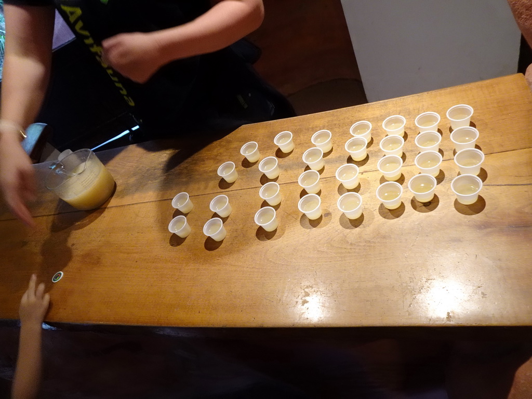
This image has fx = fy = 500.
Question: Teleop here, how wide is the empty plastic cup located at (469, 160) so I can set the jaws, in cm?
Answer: About 5.2 cm.

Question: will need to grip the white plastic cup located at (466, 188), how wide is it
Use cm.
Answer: About 5.3 cm.

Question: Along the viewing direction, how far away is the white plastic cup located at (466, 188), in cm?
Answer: About 87.3 cm.

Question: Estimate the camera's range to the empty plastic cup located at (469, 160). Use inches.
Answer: About 35.6 in.

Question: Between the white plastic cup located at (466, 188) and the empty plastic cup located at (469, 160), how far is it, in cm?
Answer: About 6.2 cm.

